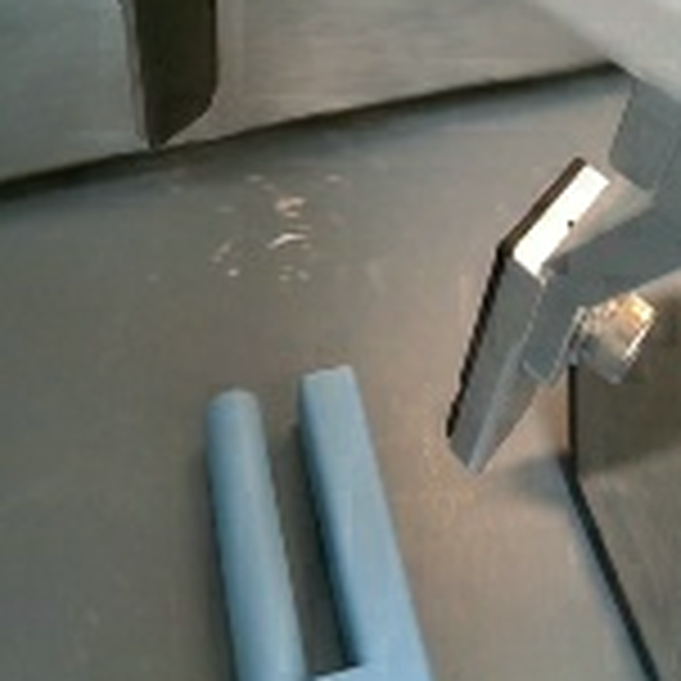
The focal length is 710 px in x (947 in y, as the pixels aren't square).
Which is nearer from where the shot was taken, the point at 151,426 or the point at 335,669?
the point at 335,669

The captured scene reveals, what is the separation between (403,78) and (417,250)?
0.064 metres

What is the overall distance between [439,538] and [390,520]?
0.090ft

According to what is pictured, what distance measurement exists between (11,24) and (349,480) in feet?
0.634

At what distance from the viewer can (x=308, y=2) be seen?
1.003ft

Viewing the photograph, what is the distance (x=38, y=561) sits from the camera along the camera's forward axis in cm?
21.5

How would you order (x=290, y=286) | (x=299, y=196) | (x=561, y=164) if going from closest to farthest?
1. (x=290, y=286)
2. (x=299, y=196)
3. (x=561, y=164)

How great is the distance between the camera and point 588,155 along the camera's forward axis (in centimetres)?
33.0

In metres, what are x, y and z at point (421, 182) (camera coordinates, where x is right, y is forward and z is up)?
(0.034, 0.312, 0.051)

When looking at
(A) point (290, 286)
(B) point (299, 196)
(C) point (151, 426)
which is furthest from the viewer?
(B) point (299, 196)

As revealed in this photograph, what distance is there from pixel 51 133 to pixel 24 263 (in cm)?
4.3

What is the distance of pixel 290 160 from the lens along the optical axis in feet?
1.021

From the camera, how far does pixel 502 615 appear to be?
0.225 metres

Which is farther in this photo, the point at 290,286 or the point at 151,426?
the point at 290,286

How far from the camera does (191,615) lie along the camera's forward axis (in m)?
0.213

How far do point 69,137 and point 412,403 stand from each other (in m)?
0.161

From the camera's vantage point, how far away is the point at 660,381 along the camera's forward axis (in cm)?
24.5

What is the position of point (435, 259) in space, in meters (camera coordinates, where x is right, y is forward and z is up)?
(0.037, 0.292, 0.024)

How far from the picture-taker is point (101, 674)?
0.661 ft

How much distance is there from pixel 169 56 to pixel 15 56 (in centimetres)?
15.6

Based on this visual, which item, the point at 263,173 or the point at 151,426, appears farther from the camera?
the point at 263,173

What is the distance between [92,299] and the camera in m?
0.266

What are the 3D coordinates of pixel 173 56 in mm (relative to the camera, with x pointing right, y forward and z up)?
(-37, 156, 47)
